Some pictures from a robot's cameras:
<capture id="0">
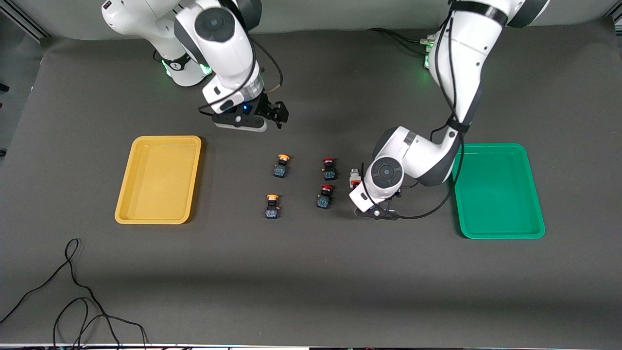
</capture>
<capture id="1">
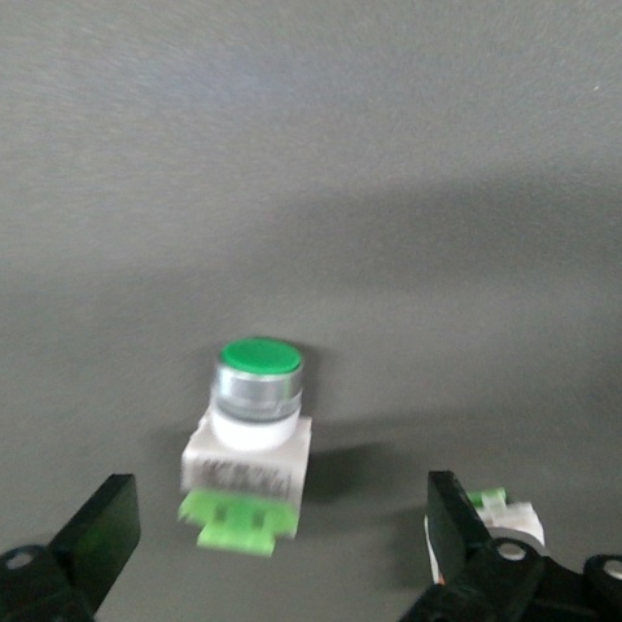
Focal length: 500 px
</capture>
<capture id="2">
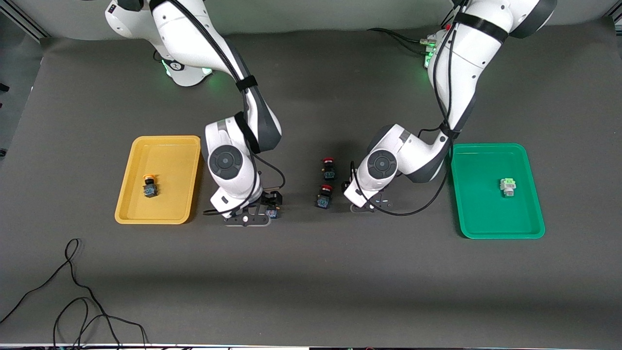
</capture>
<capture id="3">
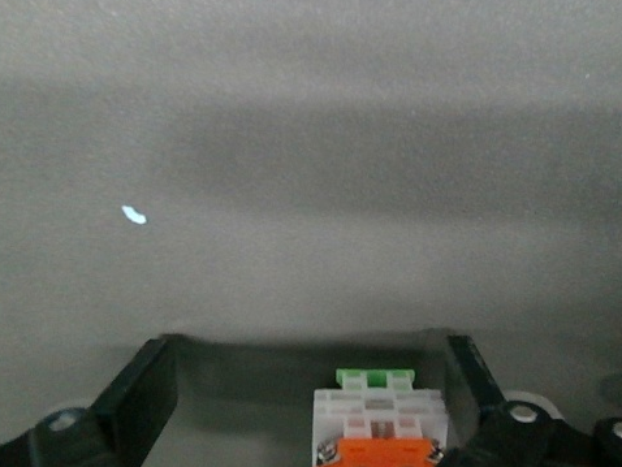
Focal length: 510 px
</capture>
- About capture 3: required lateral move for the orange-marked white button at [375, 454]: right
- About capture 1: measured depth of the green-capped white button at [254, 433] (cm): 15.2
